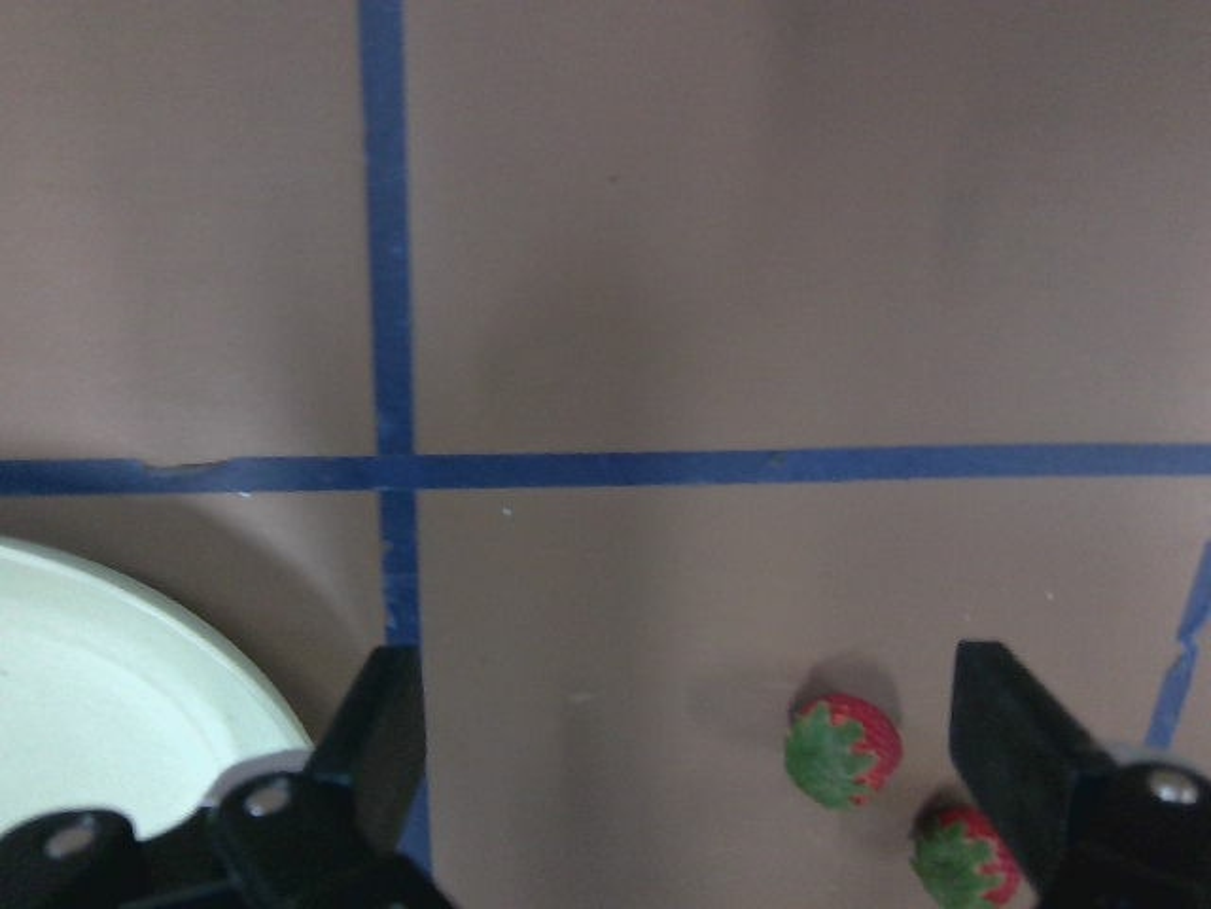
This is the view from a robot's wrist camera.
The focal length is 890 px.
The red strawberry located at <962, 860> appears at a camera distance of 11 in.
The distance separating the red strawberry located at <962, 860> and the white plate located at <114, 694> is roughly 10 in.
